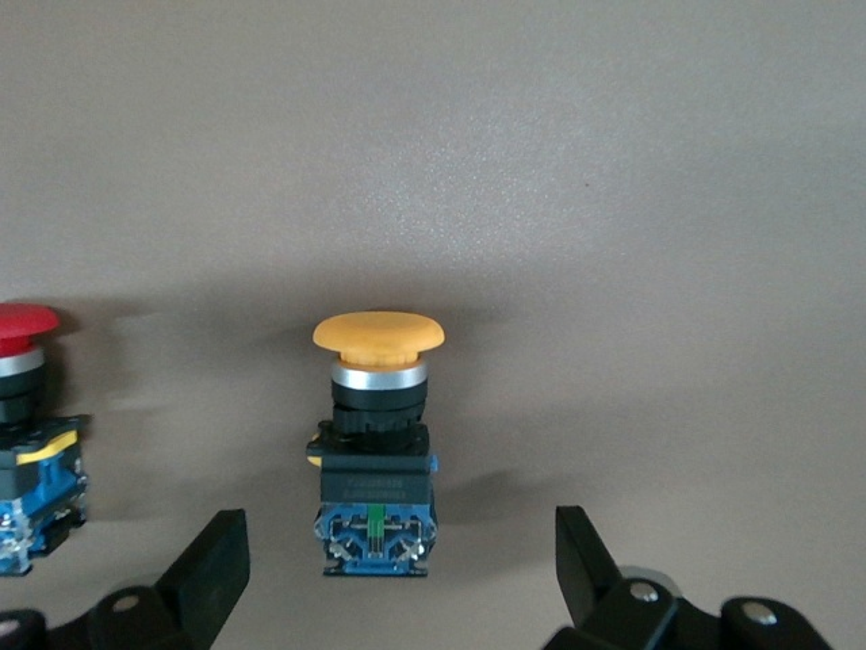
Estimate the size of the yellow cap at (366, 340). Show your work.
Physical span ≈ 4.1 cm
Edges: (314, 340), (443, 340)
Span in the image = 443 - 314 = 129 px
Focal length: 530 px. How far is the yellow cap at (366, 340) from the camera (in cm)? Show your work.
Depth = focal length × physical span / span in the image = 530 × 4.1 / 129 = 16.8 cm
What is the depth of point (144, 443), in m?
0.183
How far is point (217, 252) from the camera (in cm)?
17.6
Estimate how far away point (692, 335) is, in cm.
18.8
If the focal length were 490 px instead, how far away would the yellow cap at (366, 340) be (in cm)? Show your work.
Depth = focal length × physical span / span in the image = 490 × 4.1 / 129 = 15.6 cm
